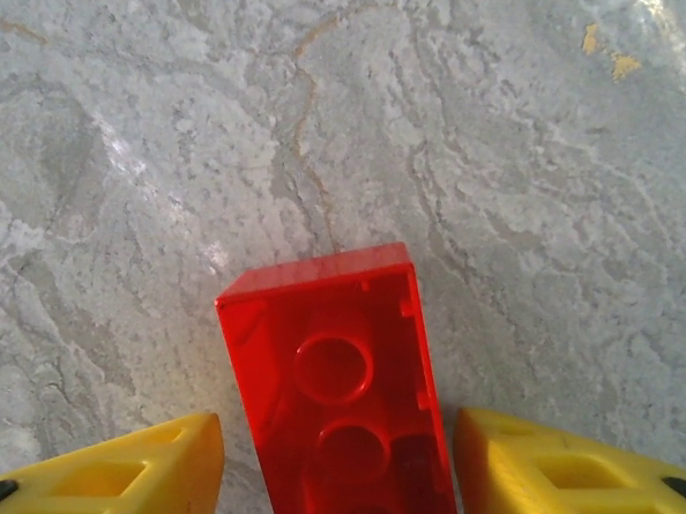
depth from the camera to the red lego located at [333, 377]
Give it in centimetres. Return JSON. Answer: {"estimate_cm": 7.7}
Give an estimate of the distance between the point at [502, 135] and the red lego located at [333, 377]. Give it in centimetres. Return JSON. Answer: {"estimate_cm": 5.4}
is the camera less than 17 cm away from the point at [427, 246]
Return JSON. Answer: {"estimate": true}
